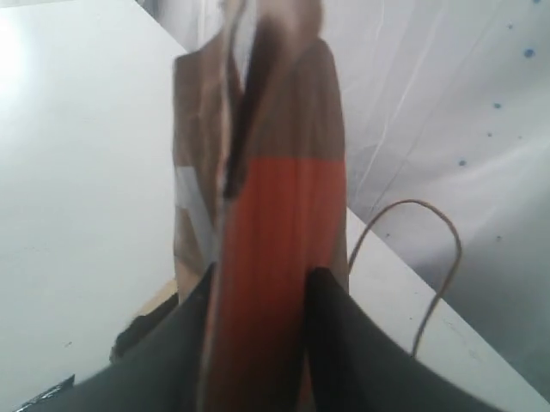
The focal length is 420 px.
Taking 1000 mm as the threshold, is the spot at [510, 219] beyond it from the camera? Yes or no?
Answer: No
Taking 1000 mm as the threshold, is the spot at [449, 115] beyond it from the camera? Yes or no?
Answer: No
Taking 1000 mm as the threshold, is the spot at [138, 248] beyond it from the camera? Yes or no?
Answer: No
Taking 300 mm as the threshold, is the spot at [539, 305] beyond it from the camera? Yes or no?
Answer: Yes
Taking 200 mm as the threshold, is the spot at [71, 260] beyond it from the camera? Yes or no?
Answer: Yes
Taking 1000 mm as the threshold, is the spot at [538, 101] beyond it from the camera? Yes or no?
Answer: No
